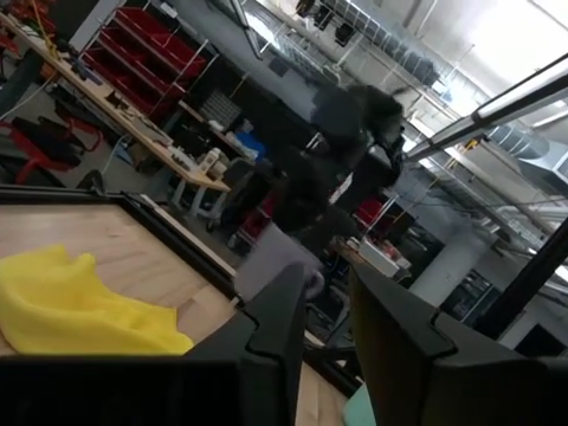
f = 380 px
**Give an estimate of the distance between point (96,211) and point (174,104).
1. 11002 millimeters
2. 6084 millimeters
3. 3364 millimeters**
3

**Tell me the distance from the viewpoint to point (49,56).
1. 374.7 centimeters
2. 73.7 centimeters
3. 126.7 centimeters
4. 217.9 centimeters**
4

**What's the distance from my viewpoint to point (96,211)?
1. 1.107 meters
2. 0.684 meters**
2

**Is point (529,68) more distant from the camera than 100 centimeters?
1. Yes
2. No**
1

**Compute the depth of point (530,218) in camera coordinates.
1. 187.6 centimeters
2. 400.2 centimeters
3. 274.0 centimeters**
2

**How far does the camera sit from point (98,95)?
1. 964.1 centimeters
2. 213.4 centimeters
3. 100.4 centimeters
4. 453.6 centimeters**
2

